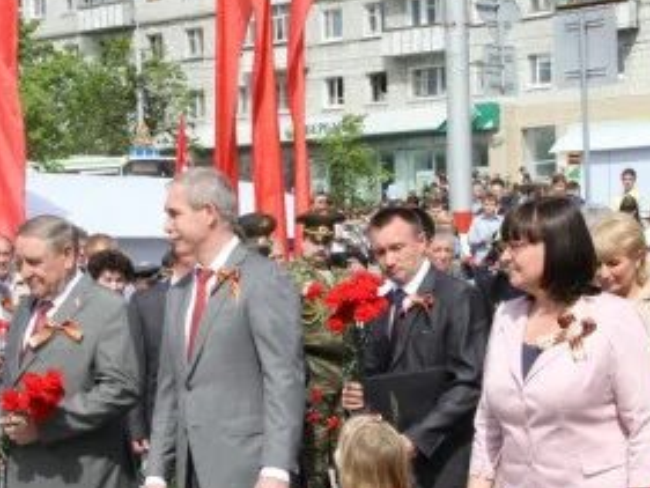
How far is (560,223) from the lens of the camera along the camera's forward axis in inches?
207

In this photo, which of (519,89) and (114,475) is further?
(519,89)

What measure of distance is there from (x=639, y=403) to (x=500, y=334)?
0.49m

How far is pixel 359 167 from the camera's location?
55.3 meters

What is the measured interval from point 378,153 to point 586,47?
46.7 metres

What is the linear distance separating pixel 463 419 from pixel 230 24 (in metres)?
9.25

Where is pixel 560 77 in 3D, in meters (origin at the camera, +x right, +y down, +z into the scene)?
(2.03, -1.43, 14.72)

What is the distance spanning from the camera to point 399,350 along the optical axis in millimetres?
7231

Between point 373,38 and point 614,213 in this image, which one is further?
point 373,38

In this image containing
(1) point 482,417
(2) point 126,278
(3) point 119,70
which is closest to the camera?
(1) point 482,417

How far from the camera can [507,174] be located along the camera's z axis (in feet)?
188

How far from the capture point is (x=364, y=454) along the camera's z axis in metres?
5.90

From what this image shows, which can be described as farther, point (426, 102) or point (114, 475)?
point (426, 102)

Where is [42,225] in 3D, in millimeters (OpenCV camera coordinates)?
(-1181, -77, 7154)

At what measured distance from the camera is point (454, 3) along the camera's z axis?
14721 mm

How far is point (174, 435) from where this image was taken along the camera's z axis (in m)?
6.60

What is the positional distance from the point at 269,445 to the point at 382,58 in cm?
5755

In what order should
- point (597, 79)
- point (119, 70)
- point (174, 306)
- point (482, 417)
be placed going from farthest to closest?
point (119, 70) > point (597, 79) > point (174, 306) > point (482, 417)

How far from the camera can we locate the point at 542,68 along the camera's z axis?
194ft

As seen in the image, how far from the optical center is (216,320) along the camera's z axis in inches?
253

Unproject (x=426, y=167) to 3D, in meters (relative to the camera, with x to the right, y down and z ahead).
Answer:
(3.65, -2.73, 61.15)

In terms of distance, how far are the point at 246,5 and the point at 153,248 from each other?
9687mm

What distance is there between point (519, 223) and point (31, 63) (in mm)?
37456
